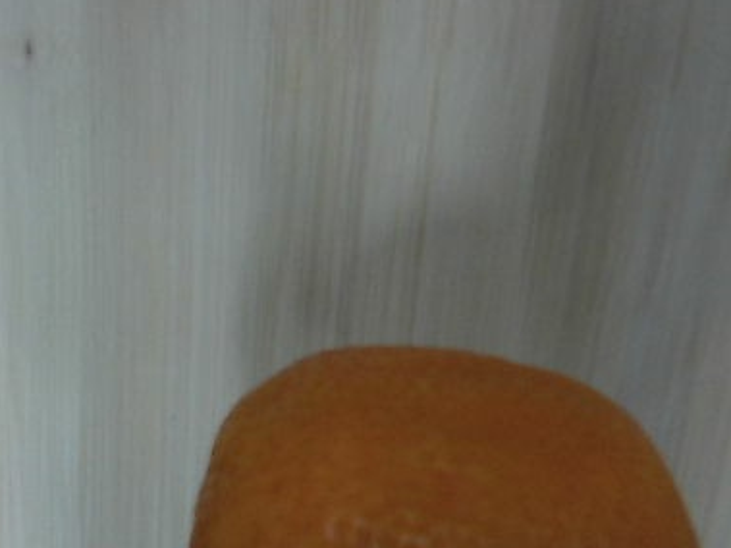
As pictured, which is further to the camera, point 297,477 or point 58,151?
point 58,151

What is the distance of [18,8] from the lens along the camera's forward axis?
0.18 metres

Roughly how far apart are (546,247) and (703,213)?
33mm

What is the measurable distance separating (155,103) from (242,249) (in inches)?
1.41

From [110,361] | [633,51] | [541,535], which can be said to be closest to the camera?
[541,535]

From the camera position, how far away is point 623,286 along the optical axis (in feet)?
0.63

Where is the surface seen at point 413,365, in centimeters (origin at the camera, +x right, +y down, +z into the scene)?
(0.8, 1.5, 14.4)

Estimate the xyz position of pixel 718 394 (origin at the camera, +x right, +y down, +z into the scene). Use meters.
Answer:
(0.078, 0.027, 0.199)

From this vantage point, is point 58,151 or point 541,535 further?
point 58,151

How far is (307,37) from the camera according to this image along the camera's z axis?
0.18m

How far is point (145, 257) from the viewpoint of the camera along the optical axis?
0.20m

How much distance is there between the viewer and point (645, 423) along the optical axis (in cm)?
20.1

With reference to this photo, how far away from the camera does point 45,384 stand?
20.4cm

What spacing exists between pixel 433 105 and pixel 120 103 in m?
0.07

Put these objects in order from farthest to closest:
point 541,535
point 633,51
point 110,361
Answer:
point 110,361 → point 633,51 → point 541,535

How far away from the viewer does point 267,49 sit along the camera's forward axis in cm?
18.2

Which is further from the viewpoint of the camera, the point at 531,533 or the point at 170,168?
the point at 170,168

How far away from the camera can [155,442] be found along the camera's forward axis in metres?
0.21

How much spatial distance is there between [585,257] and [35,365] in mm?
125

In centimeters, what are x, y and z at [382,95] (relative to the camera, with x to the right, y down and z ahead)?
(0.4, -3.7, 18.3)

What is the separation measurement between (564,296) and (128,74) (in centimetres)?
10.4

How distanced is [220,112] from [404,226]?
0.04 metres

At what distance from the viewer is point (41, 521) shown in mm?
214
